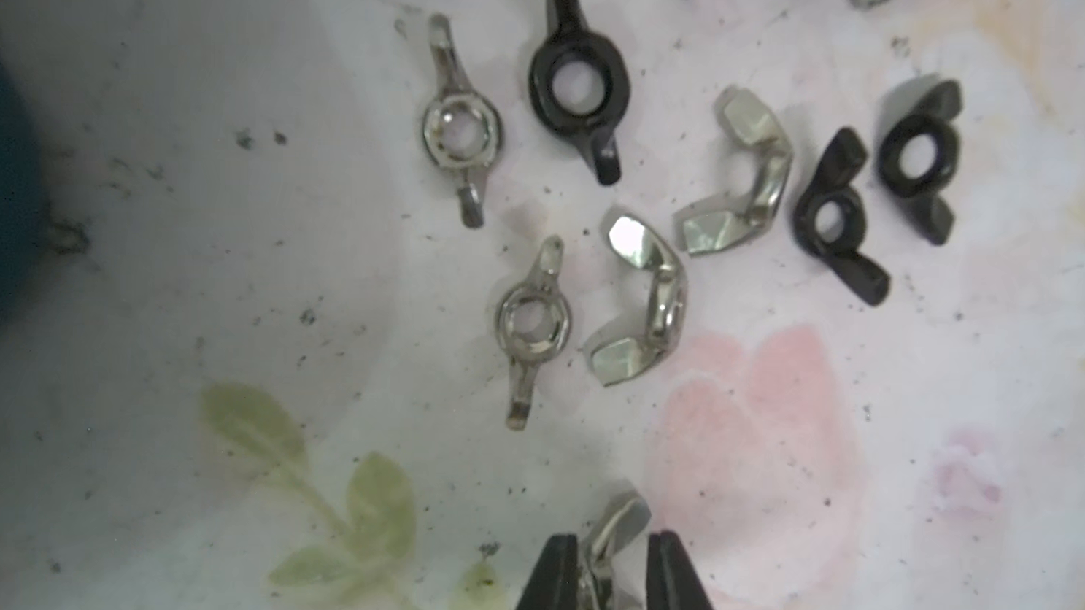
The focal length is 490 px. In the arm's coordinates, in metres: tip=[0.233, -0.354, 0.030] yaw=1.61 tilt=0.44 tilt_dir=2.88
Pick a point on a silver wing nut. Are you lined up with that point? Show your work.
Silver wing nut: at (606, 577)
Spot straight below the gripper: (605, 525)
Offset right in the image: about 0.000 m
Offset up in the image: about -0.011 m
Image right, in the arm's axes = (cos(yaw), sin(yaw)) = (cos(1.61), sin(1.61)) = (-0.039, 0.999)
Image up, in the arm's axes = (-sin(yaw), cos(yaw)) = (-0.999, -0.039)
Move = offset right * image right + offset up * image up = 0.000 * (-0.039, 0.999) + (-0.011) * (-0.999, -0.039) = (0.011, 0.000) m
Goal = tip + move = (0.233, -0.354) + (0.011, 0.000) = (0.244, -0.354) m
Distance to move = sqrt(0.011^2 + 0.000^2) = 0.011 m
Lined up (within 0.02 m)? 0.011 < 0.02, so yes
